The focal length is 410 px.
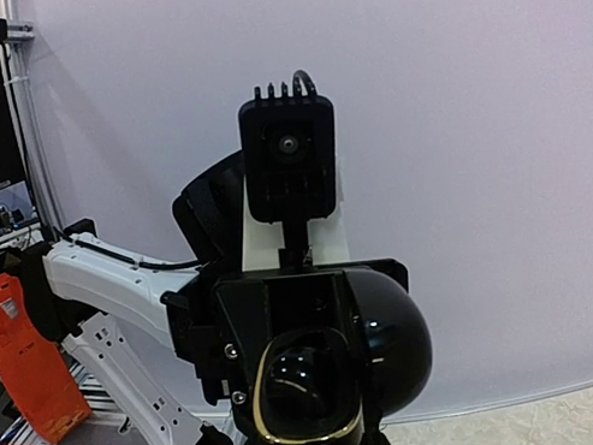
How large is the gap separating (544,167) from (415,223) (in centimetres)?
19.9

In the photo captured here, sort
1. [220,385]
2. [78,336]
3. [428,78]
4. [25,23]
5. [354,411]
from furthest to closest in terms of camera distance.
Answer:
[25,23] → [428,78] → [78,336] → [220,385] → [354,411]

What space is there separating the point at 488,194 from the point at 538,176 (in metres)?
0.077

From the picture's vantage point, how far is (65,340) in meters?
0.403

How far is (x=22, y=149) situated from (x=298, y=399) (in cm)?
68.1

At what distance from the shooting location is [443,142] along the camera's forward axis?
1.640 feet

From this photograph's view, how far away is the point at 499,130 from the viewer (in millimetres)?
482

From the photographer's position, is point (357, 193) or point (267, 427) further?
point (357, 193)

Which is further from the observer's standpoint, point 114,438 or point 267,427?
point 114,438

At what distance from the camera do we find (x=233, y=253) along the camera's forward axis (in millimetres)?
247

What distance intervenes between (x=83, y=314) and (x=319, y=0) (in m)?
0.467

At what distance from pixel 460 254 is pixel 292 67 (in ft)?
1.112

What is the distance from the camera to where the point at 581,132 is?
46.0cm

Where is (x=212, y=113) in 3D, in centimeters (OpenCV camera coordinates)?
(-11.3, -14.6, 53.2)

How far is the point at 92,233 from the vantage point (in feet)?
1.390

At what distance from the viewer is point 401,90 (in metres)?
0.487

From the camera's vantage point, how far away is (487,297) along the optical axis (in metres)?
0.558

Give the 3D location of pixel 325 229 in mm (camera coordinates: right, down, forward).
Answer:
(13, 3, 190)

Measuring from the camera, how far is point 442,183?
1.698 feet

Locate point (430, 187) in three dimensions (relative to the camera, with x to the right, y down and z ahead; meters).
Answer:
(0.176, -0.048, 0.522)

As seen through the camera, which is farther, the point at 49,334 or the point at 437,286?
the point at 437,286

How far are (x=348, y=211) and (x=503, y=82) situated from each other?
271 millimetres

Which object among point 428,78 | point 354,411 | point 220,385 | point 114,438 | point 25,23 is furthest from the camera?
point 114,438
